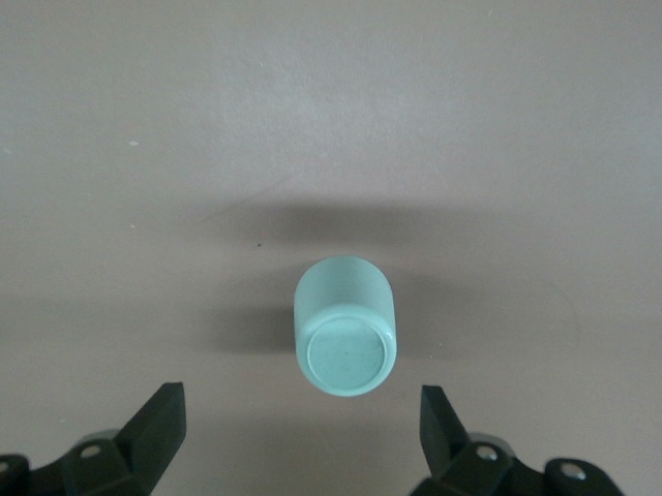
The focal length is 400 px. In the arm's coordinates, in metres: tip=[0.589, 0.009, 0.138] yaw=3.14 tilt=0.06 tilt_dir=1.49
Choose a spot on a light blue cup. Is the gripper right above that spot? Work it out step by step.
Light blue cup: at (343, 295)
Spot straight below the gripper: (313, 338)
Error right in the image ≈ 0.018 m
Error up in the image ≈ 0.020 m
Image right, in the arm's axes = (cos(yaw), sin(yaw)) = (cos(3.14), sin(3.14)) = (-1.000, 0.002)
Image up, in the arm's axes = (-sin(yaw), cos(yaw)) = (-0.002, -1.000)
Move = error right · image right + error up · image up = 0.018 · (-1.000, 0.002) + 0.020 · (-0.002, -1.000) = (-0.018, -0.020) m
Goal = tip + move = (0.589, 0.009) + (-0.018, -0.020) = (0.571, -0.011) m
Distance to move = √((-0.018)² + (-0.020)²) = 0.027 m
Lined up (within 0.02 m)? 0.027 ≥ 0.02, so no
